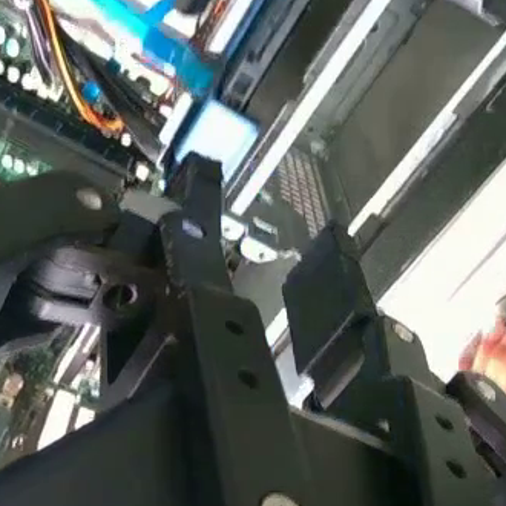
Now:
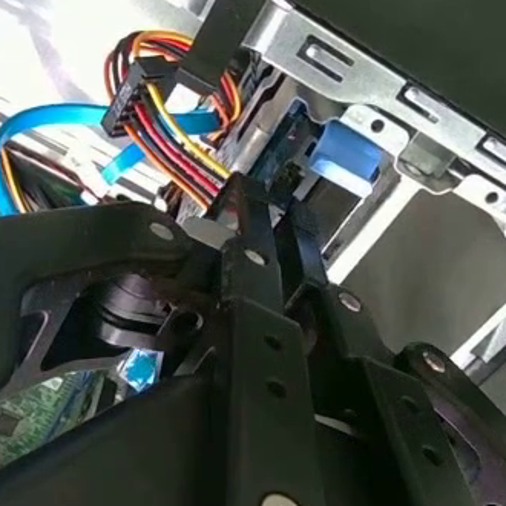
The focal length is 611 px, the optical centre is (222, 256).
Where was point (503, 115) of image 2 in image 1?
out of view
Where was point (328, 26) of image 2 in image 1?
out of view
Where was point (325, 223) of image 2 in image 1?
[334, 7]
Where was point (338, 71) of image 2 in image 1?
out of view
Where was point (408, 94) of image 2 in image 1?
out of view
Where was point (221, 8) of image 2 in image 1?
out of view
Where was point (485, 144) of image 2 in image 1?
out of view
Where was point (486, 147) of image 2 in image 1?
out of view
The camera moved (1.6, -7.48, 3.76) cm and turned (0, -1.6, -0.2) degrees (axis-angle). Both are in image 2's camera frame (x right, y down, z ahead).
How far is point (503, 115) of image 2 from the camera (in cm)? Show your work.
Same point in image 1: out of view, so can't triangulate
Depth ≈ 12.6 cm
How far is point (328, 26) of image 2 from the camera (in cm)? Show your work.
Same point in image 1: out of view, so can't triangulate
Depth ≈ 12.3 cm
